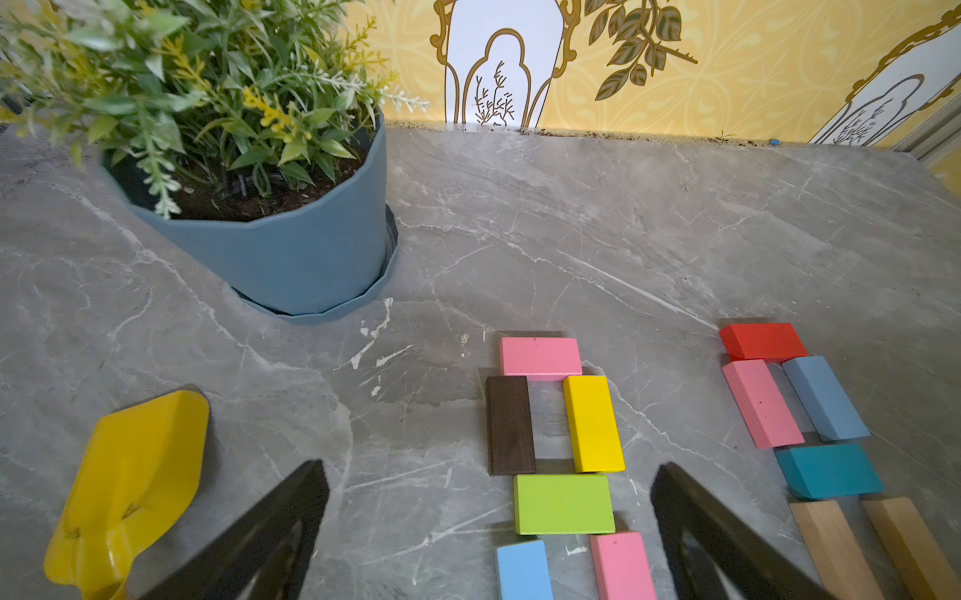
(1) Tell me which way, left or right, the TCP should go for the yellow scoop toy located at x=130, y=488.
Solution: left
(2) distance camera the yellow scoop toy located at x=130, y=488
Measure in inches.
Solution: 7 inches
